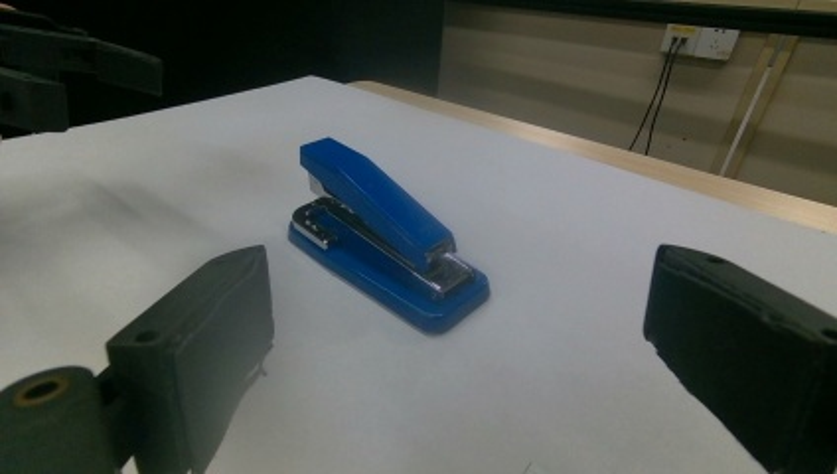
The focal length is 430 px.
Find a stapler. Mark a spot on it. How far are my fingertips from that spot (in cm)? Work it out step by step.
Where the fingertips would meet: pixel (451, 261), depth ≈ 11.2 cm
Stapler: pixel (364, 230), depth ≈ 24.5 cm
Forward = object depth - fingertip depth = 24.5 - 11.2 = 13.3 cm
Right of the fingertips ≈ -3.9 cm
Down from the fingertips ≈ -1.0 cm
Total distance = √(forward² + right² + down²) = √(13.3² + (-3.9)² + (-1.0)²) = 13.9 cm
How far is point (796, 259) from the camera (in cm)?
26.5
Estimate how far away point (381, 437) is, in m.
0.17
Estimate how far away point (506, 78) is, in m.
1.55
